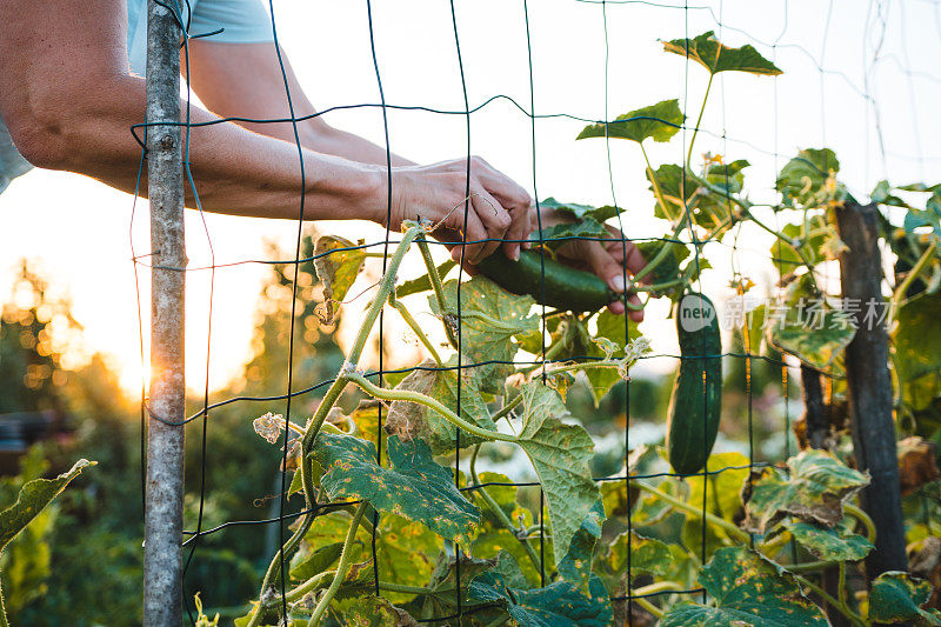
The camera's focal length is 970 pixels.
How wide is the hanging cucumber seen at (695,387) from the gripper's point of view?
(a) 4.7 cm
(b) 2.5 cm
(a) 4.7 cm
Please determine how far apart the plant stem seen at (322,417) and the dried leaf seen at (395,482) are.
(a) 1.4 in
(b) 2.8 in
(b) 2.8 in
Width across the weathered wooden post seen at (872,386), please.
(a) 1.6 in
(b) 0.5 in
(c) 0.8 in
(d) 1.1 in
(a) 1.6 in
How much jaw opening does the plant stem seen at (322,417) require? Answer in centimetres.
0.8 cm
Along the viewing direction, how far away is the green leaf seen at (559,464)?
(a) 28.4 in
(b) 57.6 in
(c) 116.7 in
(a) 28.4 in
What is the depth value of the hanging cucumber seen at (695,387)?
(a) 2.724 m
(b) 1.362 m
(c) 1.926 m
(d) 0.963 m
(d) 0.963 m
